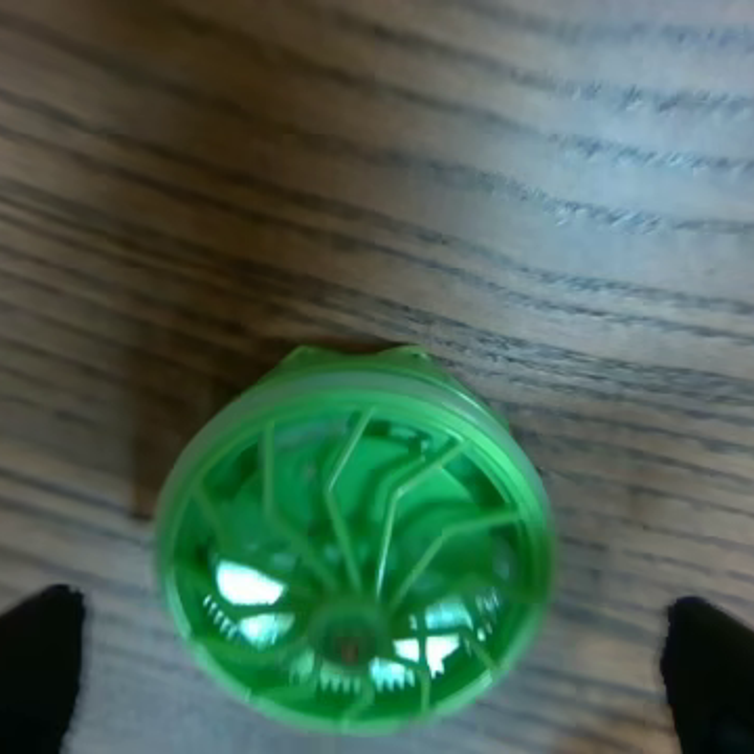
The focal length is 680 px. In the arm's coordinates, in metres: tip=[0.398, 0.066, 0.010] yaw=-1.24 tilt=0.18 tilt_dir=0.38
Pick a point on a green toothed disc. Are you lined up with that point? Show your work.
Green toothed disc: at (355, 535)
Going straight down, the gripper lands at: (371, 619)
Offset right in the picture ~ -0.003 m
Offset up in the picture ~ 0.017 m
Picture right, in the arm's axes = (cos(yaw), sin(yaw)) = (cos(-1.24), sin(-1.24)) = (0.325, -0.946)
Picture up, in the arm's axes = (-sin(yaw), cos(yaw)) = (0.946, 0.325)
Move = offset right * picture right + offset up * picture up = -0.003 * (0.325, -0.946) + 0.017 * (0.946, 0.325) = (0.015, 0.008) m
Goal = tip + move = (0.398, 0.066) + (0.015, 0.008) = (0.413, 0.074) m
Length of the move = sqrt(0.015**2 + 0.008**2) = 0.017 m
Lined up (within 0.02 m)? 0.017 < 0.02, so yes
